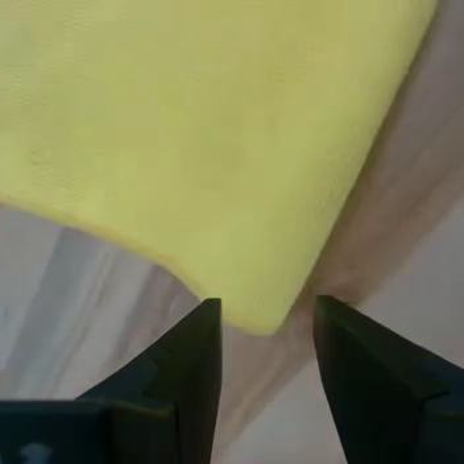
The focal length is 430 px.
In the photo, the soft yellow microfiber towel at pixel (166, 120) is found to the left of the gripper.
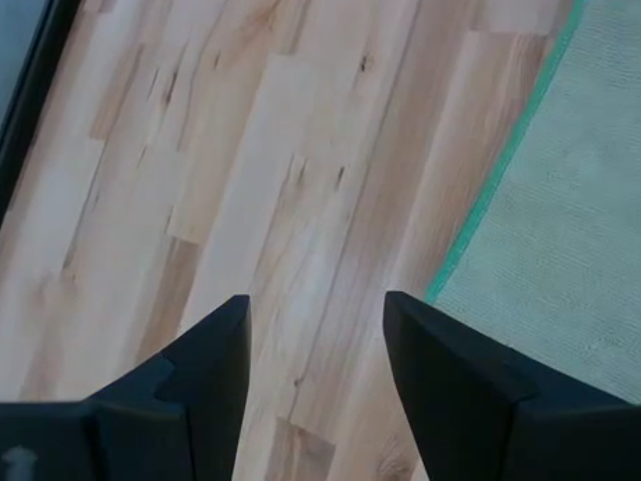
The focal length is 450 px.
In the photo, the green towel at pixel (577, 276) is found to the right of the gripper.
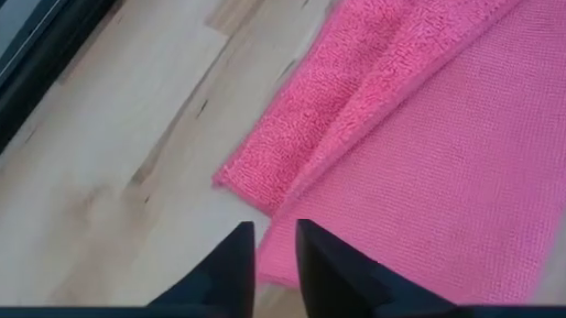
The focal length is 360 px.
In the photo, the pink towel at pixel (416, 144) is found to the right of the gripper.
